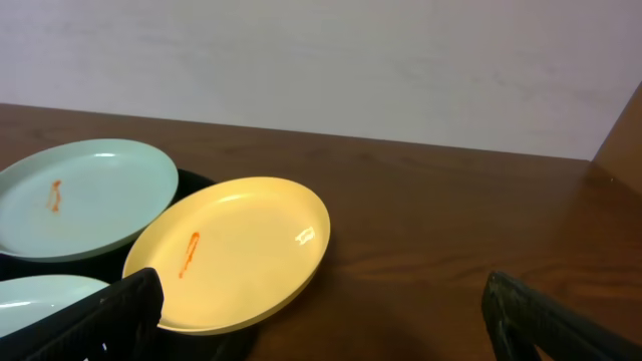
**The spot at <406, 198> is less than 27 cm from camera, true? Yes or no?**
No

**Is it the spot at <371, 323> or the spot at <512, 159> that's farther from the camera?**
The spot at <512, 159>

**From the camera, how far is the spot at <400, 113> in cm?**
58.1 cm

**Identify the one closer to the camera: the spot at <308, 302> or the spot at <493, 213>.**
The spot at <308, 302>

